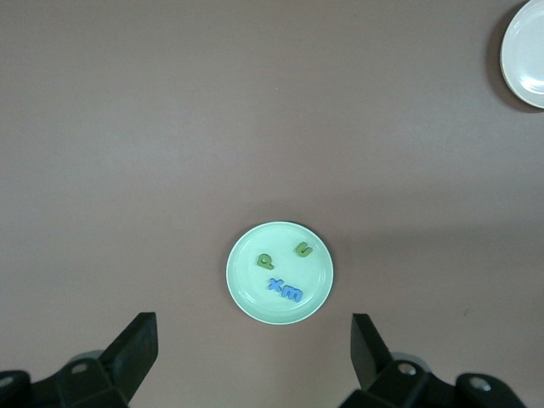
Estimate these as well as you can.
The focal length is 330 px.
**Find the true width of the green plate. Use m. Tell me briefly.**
roughly 0.20 m

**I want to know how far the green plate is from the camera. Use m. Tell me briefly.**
Approximately 0.64 m.

